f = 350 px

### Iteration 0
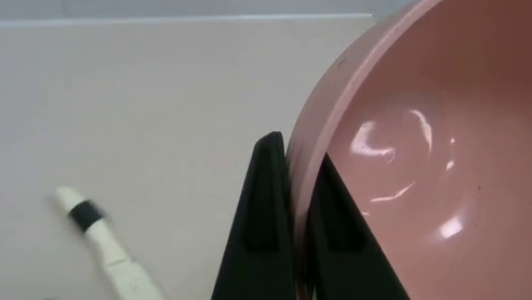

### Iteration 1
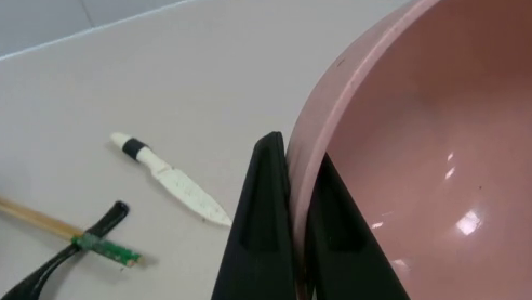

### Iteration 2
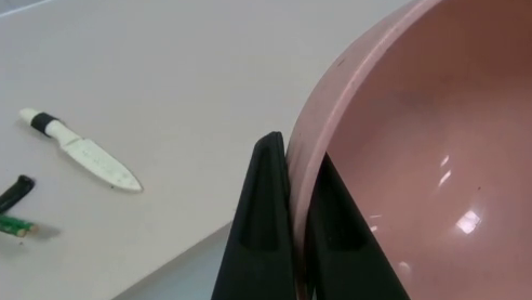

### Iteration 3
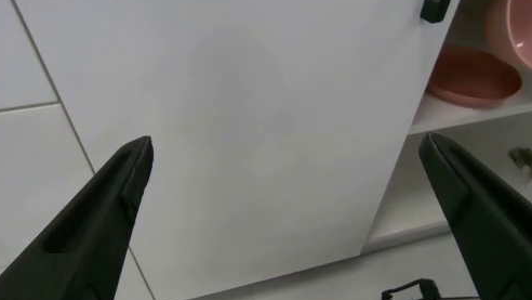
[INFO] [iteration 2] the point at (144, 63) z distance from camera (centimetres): 50
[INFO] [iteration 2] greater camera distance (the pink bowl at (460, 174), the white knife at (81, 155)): white knife
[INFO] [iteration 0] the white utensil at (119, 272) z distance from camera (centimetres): 28
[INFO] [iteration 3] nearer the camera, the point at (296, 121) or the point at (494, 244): point at (494, 244)
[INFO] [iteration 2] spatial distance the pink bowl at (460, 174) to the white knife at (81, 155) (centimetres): 34
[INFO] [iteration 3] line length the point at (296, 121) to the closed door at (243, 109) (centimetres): 7
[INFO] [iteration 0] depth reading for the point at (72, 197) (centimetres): 31
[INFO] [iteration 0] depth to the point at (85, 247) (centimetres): 30
